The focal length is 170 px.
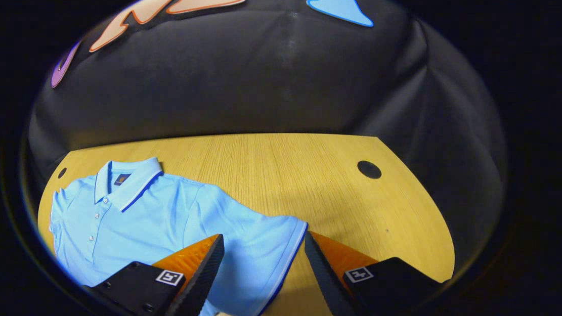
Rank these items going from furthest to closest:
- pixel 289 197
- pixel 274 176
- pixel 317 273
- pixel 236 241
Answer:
pixel 274 176 > pixel 289 197 > pixel 236 241 > pixel 317 273

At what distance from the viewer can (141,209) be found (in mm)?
145

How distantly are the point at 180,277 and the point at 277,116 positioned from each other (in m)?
0.336

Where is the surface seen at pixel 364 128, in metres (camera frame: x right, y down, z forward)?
(0.247, -0.099, 0.421)

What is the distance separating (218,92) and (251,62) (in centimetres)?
8.8

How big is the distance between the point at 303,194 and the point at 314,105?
0.735ft

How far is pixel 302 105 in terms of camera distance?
1.073ft

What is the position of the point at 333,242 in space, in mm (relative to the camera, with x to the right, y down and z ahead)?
(46, 78, 112)

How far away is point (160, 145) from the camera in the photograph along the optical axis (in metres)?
0.278

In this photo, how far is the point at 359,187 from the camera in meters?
0.241

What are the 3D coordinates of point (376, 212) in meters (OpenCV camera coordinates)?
(0.147, 0.089, 0.200)

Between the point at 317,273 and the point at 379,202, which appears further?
the point at 379,202

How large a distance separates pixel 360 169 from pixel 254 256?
0.247m

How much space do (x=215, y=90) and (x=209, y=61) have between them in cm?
6.8

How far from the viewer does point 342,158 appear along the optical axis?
307 millimetres

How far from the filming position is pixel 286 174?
0.252 m

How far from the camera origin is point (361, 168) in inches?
11.17

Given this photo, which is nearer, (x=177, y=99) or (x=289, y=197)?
(x=289, y=197)

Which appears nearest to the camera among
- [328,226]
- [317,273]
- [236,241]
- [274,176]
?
[317,273]

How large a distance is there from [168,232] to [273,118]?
301 mm

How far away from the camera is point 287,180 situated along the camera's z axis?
9.47 inches

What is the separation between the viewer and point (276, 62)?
0.816 ft
